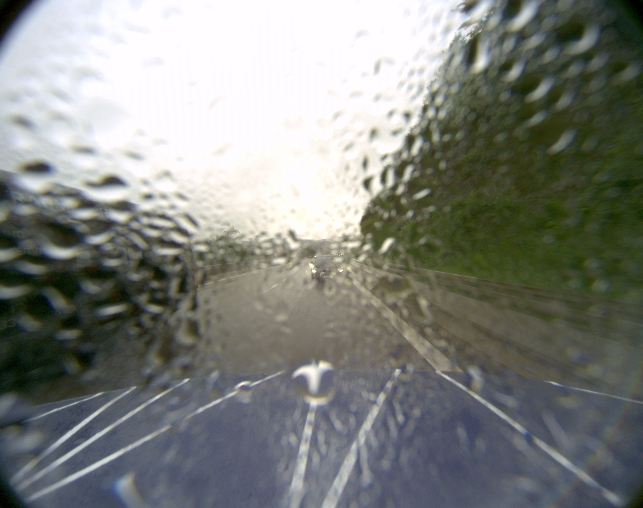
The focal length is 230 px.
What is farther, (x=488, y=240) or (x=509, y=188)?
(x=509, y=188)

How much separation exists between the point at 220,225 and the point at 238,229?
115 inches

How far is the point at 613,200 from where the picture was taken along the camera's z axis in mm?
5578

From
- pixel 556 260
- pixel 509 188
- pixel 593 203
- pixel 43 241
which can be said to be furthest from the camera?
pixel 509 188

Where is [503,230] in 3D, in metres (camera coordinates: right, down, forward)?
(7.93, -1.14, 9.92)

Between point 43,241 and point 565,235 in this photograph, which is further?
point 565,235

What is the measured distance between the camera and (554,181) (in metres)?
8.58

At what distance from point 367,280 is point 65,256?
11.2 metres

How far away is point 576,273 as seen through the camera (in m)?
4.80

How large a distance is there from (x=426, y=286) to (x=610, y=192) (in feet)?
16.8

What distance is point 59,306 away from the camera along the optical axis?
2.74 metres

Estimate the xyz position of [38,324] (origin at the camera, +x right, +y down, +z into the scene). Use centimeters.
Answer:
(-320, 77, 254)

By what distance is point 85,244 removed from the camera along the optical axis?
127 inches

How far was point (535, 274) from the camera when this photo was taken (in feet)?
18.2

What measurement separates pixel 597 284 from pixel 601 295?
30 cm

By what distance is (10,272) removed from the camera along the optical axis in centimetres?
241

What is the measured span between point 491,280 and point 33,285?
29.0 ft

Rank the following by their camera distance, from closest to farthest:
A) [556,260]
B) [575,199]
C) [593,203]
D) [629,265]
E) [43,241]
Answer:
1. [43,241]
2. [629,265]
3. [556,260]
4. [593,203]
5. [575,199]

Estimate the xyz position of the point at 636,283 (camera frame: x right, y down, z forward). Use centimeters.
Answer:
(551, 48, 397)

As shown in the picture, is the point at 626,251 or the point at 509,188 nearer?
the point at 626,251

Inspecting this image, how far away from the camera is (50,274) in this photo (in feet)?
9.14

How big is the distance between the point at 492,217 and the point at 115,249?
1277cm

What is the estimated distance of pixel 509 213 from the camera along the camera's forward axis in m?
9.20
